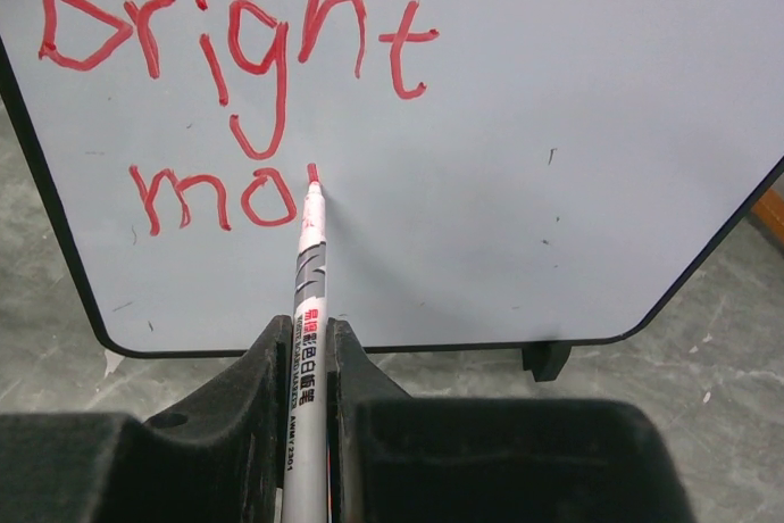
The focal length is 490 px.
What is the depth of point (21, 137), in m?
0.166
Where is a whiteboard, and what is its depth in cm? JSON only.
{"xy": [552, 137], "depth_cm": 18.5}
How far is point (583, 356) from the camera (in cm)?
31.5
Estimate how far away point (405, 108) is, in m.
0.173
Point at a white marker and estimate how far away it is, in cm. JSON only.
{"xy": [305, 463], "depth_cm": 11.0}
